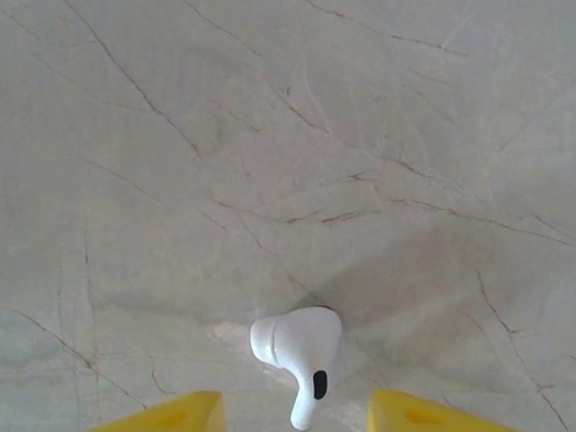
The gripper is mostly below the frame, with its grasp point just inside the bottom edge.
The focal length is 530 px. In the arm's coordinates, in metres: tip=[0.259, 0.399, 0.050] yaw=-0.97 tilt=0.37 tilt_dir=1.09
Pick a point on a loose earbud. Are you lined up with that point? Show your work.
Loose earbud: pixel (295, 346)
Where the gripper would land: (313, 364)
Gap right in the picture ≈ -0.005 m
Gap up in the picture ≈ 0.003 m
Picture right, in the arm's axes = (cos(yaw), sin(yaw)) = (cos(-0.97), sin(-0.97)) = (0.565, -0.825)
Picture up, in the arm's axes = (-sin(yaw), cos(yaw)) = (0.825, 0.565)
Move = gap right × picture right + gap up × picture up = -0.005 × (0.565, -0.825) + 0.003 × (0.825, 0.565) = (0.000, 0.006) m
Target = tip + move = (0.259, 0.399) + (0.000, 0.006) = (0.259, 0.405) m
Distance to move = √(0.000² + 0.006²) = 0.006 m
Lined up (within 0.02 m)? 0.006 < 0.02, so yes
